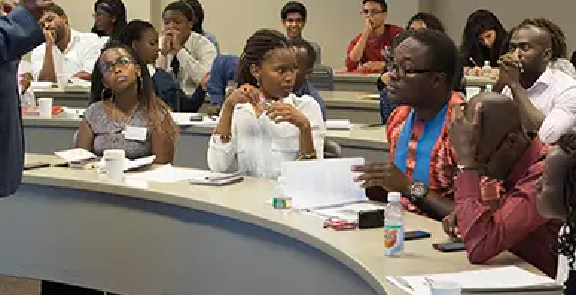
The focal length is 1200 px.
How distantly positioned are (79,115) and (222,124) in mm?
2344

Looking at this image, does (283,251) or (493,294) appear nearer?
(493,294)

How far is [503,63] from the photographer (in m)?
5.26

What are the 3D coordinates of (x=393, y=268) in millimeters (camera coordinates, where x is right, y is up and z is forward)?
(268, -307, 3045)

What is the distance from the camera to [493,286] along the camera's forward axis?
2.75 metres

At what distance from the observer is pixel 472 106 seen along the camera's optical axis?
10.6 ft

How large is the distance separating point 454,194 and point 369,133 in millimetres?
2833

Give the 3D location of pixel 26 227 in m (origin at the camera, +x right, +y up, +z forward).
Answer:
(-1.01, -0.31, 4.67)

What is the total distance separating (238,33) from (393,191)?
26.3 feet

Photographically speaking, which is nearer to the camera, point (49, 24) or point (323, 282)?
point (323, 282)

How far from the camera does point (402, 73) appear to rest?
380cm

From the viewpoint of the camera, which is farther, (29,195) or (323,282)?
(29,195)

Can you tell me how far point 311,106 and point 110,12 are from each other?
468 cm

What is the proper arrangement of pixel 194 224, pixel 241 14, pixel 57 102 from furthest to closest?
pixel 241 14, pixel 57 102, pixel 194 224

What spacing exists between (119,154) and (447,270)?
5.91 feet

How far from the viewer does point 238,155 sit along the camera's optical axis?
470 cm

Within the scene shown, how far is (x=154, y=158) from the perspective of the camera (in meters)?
4.87

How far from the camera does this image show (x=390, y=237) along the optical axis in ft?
10.5

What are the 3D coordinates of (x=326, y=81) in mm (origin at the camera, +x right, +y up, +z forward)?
(278, 475, 8637)

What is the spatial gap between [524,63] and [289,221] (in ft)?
6.99

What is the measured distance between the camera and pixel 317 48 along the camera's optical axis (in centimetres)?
1016

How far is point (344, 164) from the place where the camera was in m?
3.91

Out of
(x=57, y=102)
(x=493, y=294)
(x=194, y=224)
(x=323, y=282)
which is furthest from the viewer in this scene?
(x=57, y=102)
